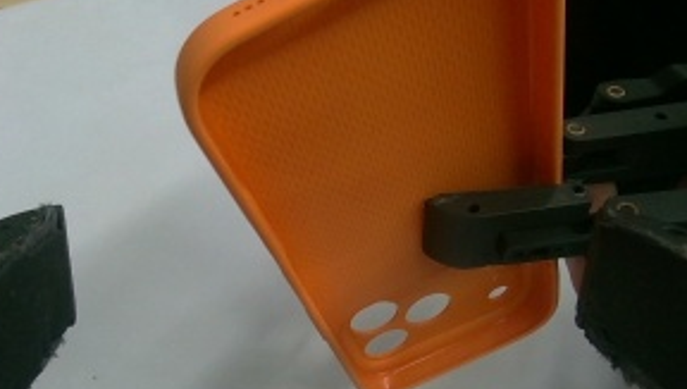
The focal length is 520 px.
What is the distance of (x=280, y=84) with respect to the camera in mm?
106

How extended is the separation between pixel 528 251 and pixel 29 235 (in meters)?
0.118

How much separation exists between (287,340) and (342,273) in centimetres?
9.3

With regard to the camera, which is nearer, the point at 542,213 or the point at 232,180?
the point at 232,180

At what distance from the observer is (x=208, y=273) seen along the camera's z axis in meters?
0.238

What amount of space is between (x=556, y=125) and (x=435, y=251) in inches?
1.73

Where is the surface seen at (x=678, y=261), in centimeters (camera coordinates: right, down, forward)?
(4.4, 0.9, 7.4)

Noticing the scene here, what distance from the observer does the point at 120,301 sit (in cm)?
21.3

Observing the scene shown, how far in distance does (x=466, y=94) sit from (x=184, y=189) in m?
0.184

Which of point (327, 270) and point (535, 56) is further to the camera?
point (327, 270)

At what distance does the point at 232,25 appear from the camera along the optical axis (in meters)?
0.084

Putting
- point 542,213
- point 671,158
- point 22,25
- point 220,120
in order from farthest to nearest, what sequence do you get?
point 22,25 → point 671,158 → point 542,213 → point 220,120

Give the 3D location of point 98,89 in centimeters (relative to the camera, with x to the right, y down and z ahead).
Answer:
(-15.0, -6.4, 30.1)

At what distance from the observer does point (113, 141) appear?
275 millimetres

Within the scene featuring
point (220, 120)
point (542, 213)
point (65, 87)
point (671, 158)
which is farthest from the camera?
point (65, 87)

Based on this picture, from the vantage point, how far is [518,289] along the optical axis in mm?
188

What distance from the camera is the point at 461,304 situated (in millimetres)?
184

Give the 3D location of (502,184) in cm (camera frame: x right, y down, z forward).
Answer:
(4.3, -0.3, 14.7)

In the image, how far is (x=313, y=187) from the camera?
0.127m

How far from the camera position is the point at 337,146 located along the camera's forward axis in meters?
0.122

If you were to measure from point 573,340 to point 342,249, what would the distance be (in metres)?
0.197

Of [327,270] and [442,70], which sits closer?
[442,70]

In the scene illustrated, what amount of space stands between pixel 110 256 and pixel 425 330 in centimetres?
14.2
